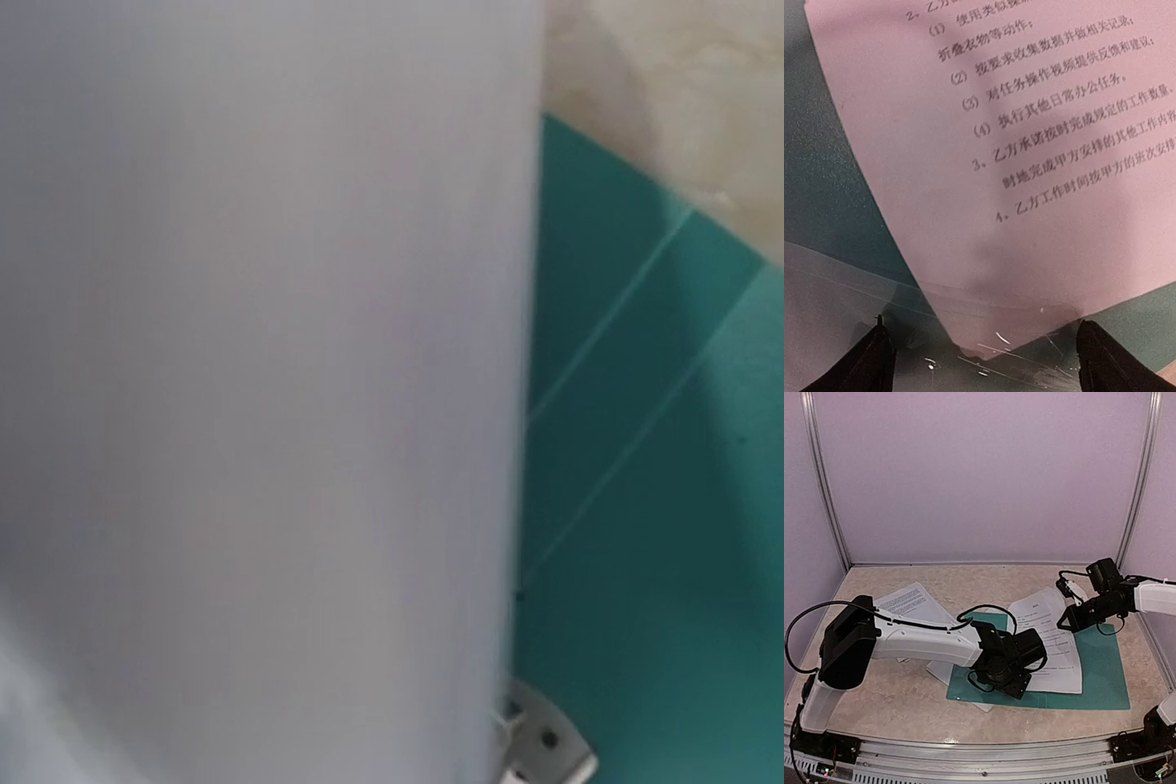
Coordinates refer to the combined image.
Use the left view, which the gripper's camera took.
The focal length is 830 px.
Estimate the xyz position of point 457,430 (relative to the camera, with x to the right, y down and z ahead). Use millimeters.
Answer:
(15, 9, 197)

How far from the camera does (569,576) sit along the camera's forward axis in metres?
0.187

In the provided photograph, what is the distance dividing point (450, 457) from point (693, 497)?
2.17 inches

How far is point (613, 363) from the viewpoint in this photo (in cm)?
19.1

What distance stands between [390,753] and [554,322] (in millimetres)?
104

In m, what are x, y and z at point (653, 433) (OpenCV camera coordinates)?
(0.058, 0.009, 0.186)

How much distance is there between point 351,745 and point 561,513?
0.228 ft

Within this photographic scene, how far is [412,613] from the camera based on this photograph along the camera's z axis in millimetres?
190

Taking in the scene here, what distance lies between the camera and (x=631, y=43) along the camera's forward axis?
0.204 meters

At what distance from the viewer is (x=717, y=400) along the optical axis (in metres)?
0.182

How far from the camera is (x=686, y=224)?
0.630 ft

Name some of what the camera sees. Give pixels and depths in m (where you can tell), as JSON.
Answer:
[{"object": "folder", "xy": [707, 537], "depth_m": 0.178}, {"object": "blurred sheet", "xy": [217, 360]}]

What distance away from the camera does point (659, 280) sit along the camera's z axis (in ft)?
0.626

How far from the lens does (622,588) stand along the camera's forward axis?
0.600ft

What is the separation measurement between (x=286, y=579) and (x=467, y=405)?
0.187 feet
